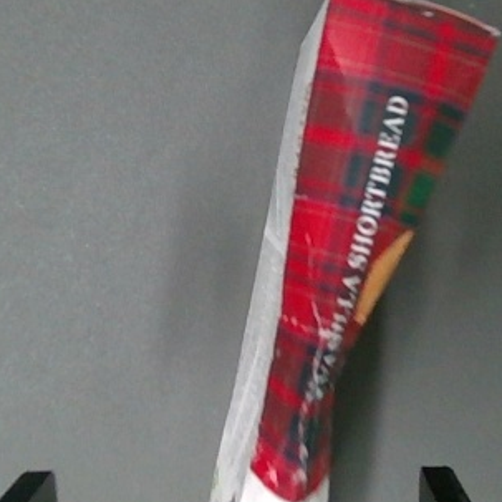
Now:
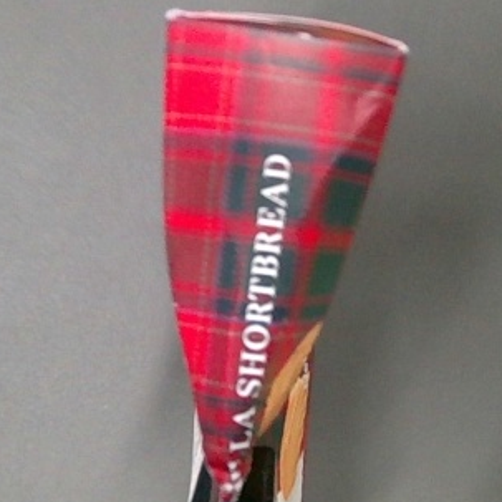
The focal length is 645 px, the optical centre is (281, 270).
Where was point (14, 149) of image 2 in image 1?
out of view
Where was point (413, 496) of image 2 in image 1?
[467, 333]
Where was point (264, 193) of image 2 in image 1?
moved
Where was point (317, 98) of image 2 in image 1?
moved
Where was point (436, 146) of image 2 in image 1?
out of view
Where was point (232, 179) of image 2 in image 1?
moved
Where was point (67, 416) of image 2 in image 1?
[58, 323]
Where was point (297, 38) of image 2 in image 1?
moved
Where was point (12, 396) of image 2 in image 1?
out of view
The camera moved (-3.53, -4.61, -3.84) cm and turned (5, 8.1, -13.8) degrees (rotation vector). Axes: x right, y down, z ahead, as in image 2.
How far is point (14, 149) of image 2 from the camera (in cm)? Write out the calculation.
Match in image 1: out of view, so can't triangulate
Depth by eye ≈ 25.5 cm
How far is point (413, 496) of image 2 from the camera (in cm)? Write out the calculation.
Match in image 1: (467, 333)
Lens distortion: small
Without the rotation = (467, 333) rotated by (-5, -8.1, 13.8) degrees = (348, 419)
Shift in y = 419 - 496 = -77 px
Pixels from centre = 419 - 270 = 149 px
Depth = (focal length × move down - pixels from centre × move ahead) / shift = (645 × (-4.61) - 149 × (-3.84)) / (-77) = (-2973.45 - (-572.16)) / (-77) = -2401.29 / (-77) = 31.2 cm
